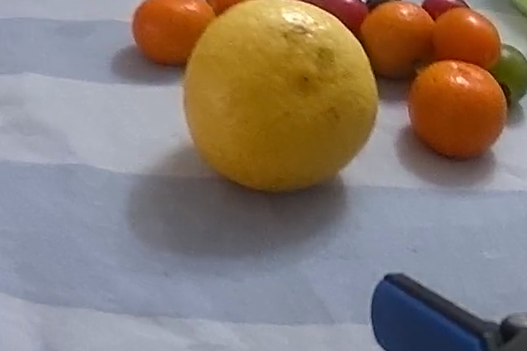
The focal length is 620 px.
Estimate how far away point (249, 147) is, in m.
0.191
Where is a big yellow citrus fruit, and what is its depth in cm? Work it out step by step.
Location: (278, 81)
Edges: (183, 94), (377, 94)
Apparent size = 377 − 183 = 194 px
True size ≈ 6.3 cm
Depth = focal length × true size ÷ apparent size = 620 × 6.3 ÷ 194 = 20.1 cm
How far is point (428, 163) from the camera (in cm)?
22.8
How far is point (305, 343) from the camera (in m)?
0.165
